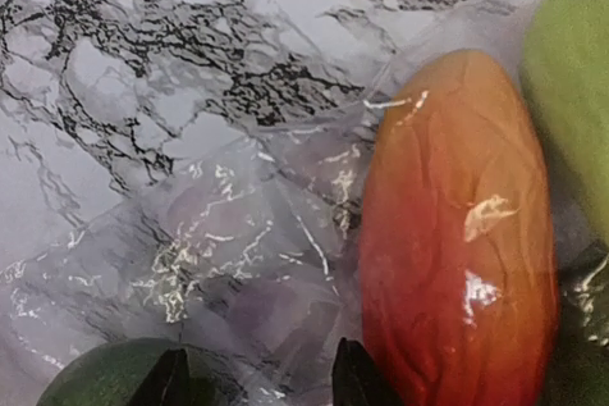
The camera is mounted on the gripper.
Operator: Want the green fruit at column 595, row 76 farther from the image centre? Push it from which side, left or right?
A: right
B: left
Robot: B
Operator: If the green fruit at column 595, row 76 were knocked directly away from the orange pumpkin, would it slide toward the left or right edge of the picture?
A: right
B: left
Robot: A
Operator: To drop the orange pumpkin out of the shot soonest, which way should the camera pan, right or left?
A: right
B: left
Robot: B
